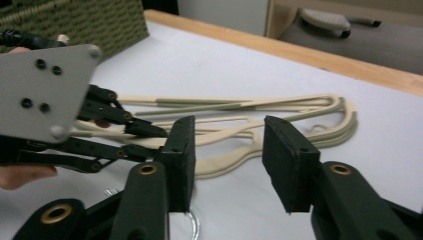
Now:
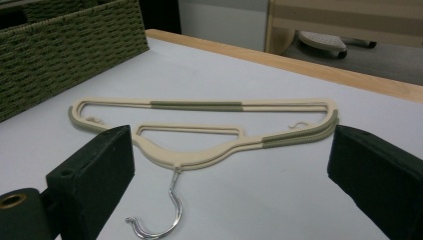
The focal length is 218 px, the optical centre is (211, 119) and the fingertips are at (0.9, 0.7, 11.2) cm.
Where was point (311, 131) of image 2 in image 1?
[330, 136]
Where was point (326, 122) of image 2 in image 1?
[345, 126]
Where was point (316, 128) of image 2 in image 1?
[336, 132]
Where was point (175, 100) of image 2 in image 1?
[182, 98]
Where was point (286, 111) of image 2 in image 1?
[301, 111]
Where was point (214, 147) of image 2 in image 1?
[230, 153]
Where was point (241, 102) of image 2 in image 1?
[254, 100]
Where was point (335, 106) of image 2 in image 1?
[354, 107]
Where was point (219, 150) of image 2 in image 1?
[234, 157]
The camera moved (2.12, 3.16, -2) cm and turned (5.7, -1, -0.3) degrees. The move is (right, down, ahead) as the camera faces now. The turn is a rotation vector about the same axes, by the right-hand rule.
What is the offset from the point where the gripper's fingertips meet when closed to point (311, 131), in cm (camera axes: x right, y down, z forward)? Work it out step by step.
Same point in image 1: (330, 136)
Lens distortion: small
Corrected for the turn = (330, 136) rotated by (-5.7, 1, 0.3) degrees = (336, 159)
Shift in y = 159 - 131 = 28 px
Pixels from centre = 159 - 119 = 40 px
Depth = (focal length * move down - pixels from centre * move ahead) / shift = (218 * 3.16 - 40 * (-2)) / 28 = (688.88 - (-80)) / 28 = 768.88 / 28 = 27.5 cm
Right of the camera: about 12.8 cm
Down from the camera: about 1.5 cm
From the fingertips = (right, down, depth) - fingertips = (12.8, 1.5, 27.5) - (0.9, 0.7, 11.2) = (11.9, 0.8, 16.3) cm
Between the fingers? no
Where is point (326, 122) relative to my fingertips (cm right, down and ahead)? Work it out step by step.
Same point in image 1: (345, 126)
Lens distortion: small
Corrected for the turn = (345, 126) rotated by (-5.7, 1, 0.3) degrees = (351, 149)
Shift in y = 149 - 122 = 27 px
Pixels from centre = 149 - 119 = 30 px
Depth = (focal length * move down - pixels from centre * move ahead) / shift = (218 * 3.16 - 30 * (-2)) / 27 = (688.88 - (-60)) / 27 = 748.88 / 27 = 27.7 cm
Right of the camera: about 14.8 cm
Down from the camera: about 0.4 cm
From the fingertips = (right, down, depth) - fingertips = (14.8, 0.4, 27.7) - (0.9, 0.7, 11.2) = (13.9, -0.3, 16.5) cm
Between the fingers? no
